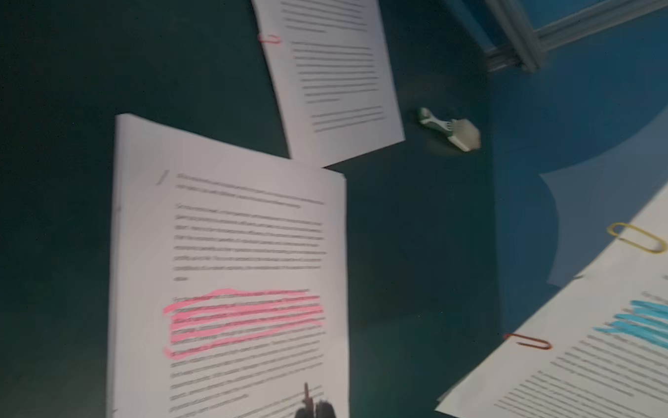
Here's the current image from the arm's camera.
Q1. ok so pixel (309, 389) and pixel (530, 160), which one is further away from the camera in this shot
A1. pixel (530, 160)

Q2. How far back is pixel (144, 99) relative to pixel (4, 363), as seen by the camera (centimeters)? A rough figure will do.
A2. 6

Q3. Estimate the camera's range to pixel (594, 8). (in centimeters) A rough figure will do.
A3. 65

